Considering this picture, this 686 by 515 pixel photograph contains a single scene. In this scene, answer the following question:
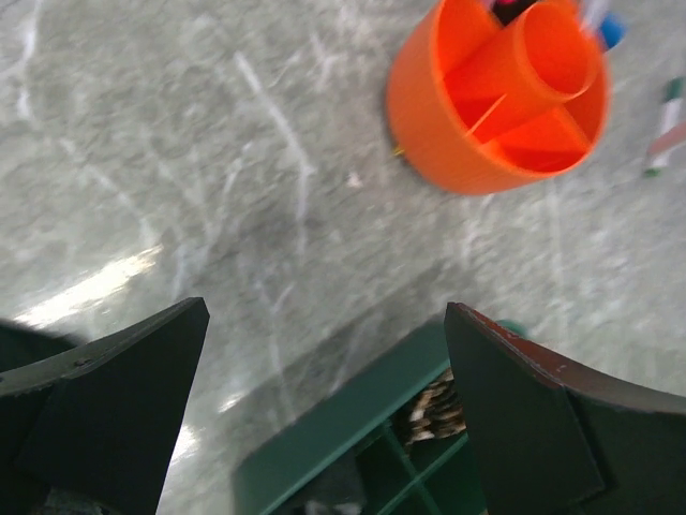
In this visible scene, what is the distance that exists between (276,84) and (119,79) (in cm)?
10.6

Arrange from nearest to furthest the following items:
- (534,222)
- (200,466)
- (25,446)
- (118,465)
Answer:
(25,446) < (118,465) < (200,466) < (534,222)

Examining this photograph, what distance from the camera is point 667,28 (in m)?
0.482

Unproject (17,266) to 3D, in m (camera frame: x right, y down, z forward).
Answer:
(-0.199, 0.004, 0.255)

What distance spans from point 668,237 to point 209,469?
1.754ft

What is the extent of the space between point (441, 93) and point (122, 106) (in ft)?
0.684

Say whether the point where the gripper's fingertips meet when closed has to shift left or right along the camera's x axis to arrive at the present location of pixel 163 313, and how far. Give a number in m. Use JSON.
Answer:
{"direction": "left", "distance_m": 0.047}

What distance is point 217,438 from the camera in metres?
0.297

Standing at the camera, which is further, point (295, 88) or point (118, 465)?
point (295, 88)

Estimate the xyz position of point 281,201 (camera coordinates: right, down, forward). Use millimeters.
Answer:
(-45, -44, 316)

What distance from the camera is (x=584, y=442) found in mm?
65

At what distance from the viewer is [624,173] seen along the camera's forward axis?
17.83 inches

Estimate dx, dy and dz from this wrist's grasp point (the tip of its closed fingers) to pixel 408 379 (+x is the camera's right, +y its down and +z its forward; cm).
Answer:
(5.0, 6.0, 12.5)

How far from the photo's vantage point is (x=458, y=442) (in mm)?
289

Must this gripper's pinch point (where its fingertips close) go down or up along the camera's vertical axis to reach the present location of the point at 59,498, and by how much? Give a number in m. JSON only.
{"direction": "down", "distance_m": 0.026}

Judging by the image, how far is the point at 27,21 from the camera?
0.259 meters

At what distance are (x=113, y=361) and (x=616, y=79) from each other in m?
0.547

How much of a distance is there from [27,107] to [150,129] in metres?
0.071

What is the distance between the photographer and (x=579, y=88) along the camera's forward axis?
26.8cm

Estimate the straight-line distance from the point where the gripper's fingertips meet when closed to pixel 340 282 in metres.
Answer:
0.183

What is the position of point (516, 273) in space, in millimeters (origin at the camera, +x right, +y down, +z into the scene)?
(165, 12, 396)

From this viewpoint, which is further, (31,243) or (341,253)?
(341,253)

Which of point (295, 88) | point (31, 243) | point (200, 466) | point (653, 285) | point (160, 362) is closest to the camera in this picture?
point (160, 362)

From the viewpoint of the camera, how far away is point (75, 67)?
10.53 inches

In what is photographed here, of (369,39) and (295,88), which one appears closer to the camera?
(295,88)

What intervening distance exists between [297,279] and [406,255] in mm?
97

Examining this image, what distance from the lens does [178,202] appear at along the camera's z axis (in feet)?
0.949
